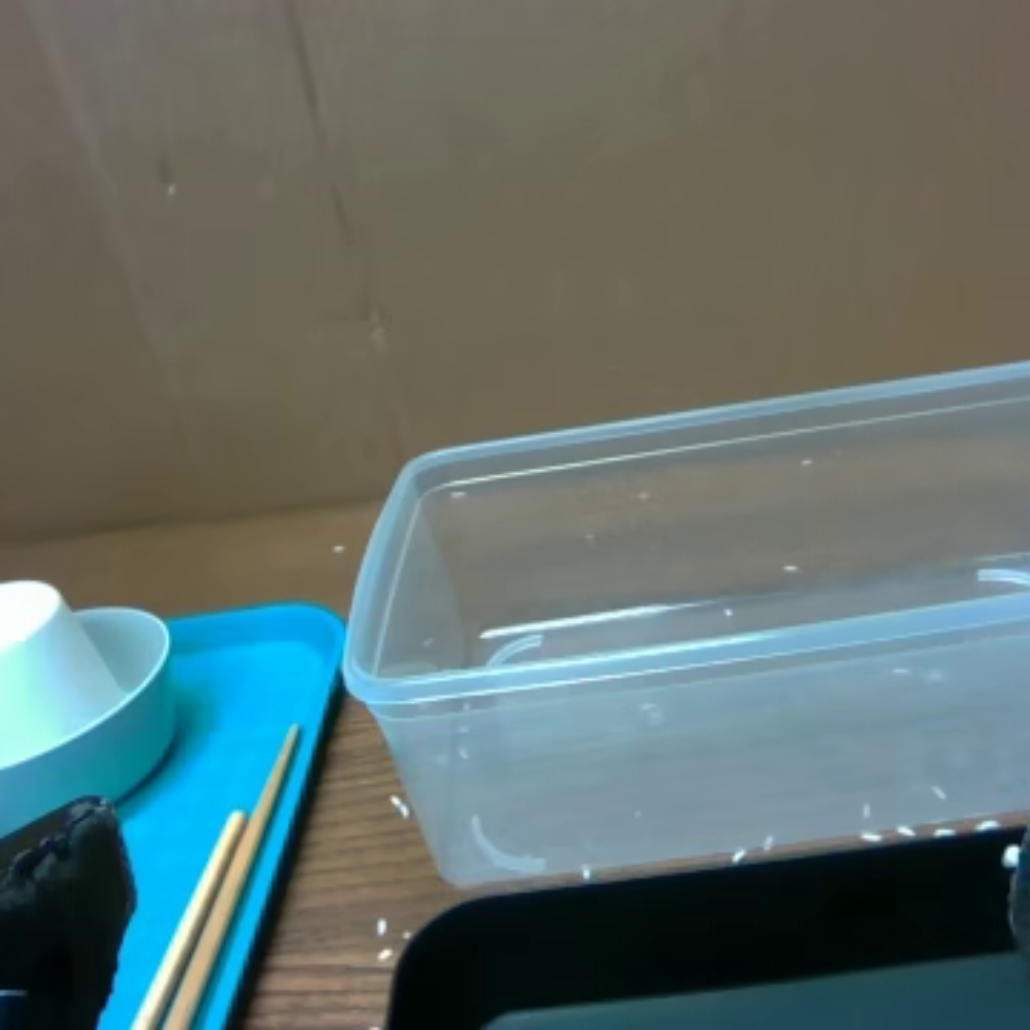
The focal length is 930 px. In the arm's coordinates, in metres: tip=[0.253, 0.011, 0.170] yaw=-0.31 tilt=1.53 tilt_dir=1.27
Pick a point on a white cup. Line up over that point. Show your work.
White cup: pixel (12, 676)
Spot straight below the gripper: below the picture
Gap right in the picture ~ -0.237 m
Gap up in the picture ~ 0.222 m
Picture right, in the arm's axes = (cos(yaw), sin(yaw)) = (cos(-0.31), sin(-0.31)) = (0.952, -0.305)
Picture up, in the arm's axes = (-sin(yaw), cos(yaw)) = (0.305, 0.952)
Move = gap right * picture right + gap up * picture up = -0.237 * (0.952, -0.305) + 0.222 * (0.305, 0.952) = (-0.158, 0.284) m
Goal = tip + move = (0.253, 0.011) + (-0.158, 0.284) = (0.095, 0.295) m
Length of the move = sqrt((-0.158)**2 + 0.284**2) = 0.325 m
Already lined up (within 0.02 m)? 0.325 >= 0.02, so no
